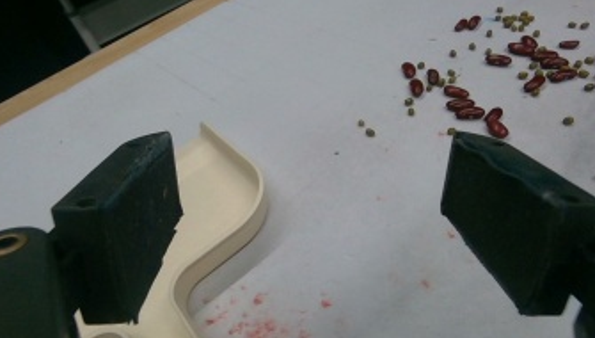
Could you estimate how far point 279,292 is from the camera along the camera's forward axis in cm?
18.3

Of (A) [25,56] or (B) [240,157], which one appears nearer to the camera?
(B) [240,157]

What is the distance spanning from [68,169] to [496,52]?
0.324m

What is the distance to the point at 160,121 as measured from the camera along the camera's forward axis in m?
0.303

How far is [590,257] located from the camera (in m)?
0.073

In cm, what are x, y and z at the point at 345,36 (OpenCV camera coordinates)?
(4.1, -11.4, 33.7)

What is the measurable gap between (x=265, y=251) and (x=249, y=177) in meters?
0.049

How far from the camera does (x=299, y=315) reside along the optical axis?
0.570 feet

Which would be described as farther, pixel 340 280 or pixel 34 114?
pixel 34 114

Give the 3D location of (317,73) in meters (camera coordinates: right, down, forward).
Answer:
(0.015, -0.074, 0.306)

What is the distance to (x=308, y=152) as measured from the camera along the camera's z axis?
0.811ft

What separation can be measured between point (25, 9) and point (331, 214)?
1661 mm

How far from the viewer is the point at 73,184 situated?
27.1 cm

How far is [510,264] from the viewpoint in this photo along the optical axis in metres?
0.085

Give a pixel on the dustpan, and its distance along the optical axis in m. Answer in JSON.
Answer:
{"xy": [221, 209], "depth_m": 0.226}

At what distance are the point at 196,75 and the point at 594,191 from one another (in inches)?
11.62

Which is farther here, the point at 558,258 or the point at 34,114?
the point at 34,114

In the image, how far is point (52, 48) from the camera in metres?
1.494
